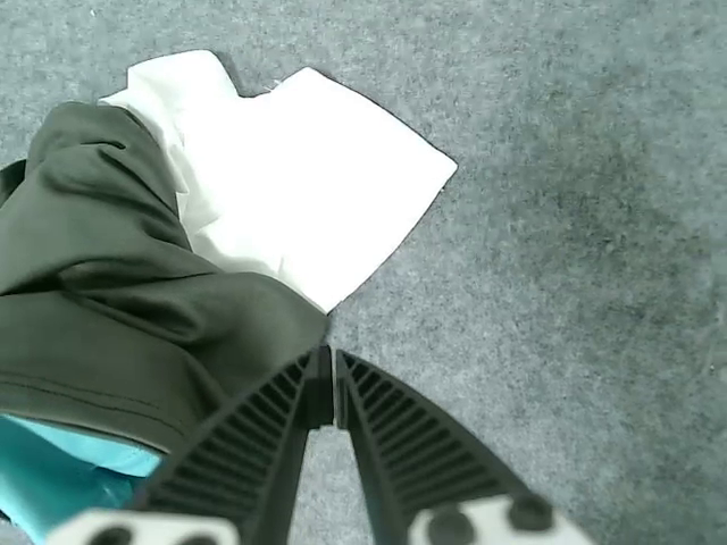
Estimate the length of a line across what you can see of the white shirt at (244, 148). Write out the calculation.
Physical size ≈ 17.1 cm
Opposite edges: (133, 67), (391, 254)
Apparent size = √((391 − 133)² + (254 − 67)²) = 319 px
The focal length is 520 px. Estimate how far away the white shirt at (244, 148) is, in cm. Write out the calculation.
Depth = focal length × physical size ÷ apparent size = 520 × 17.1 ÷ 319 = 27.9 cm
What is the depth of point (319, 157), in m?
0.273
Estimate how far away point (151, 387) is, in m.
0.205
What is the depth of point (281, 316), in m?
0.265
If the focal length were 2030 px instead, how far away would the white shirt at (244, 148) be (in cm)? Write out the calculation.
Depth = focal length × physical size ÷ apparent size = 2030 × 17.1 ÷ 319 = 108.8 cm
